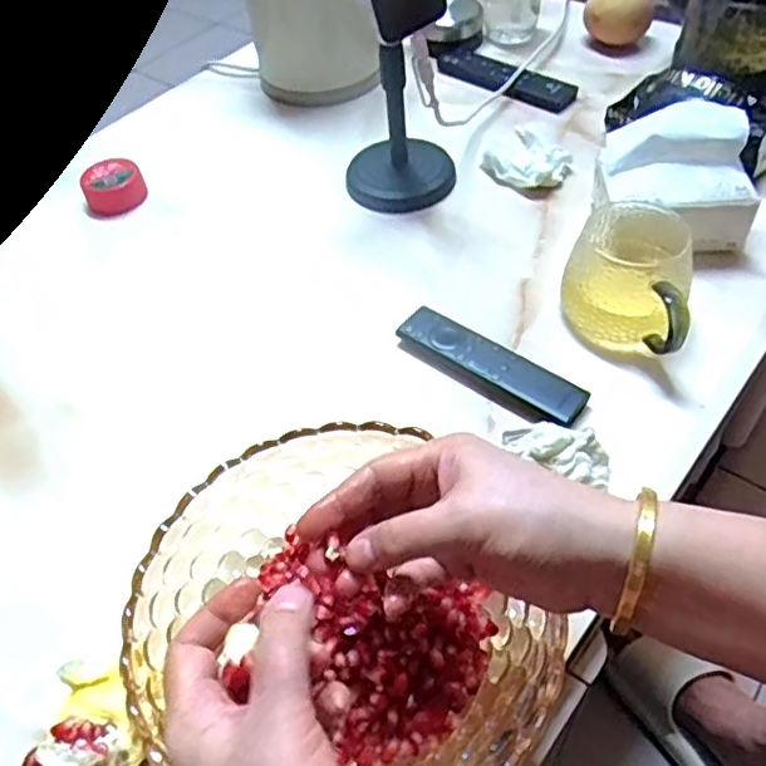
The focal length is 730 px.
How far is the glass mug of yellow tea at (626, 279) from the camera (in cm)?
57.6
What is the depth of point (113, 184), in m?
0.735
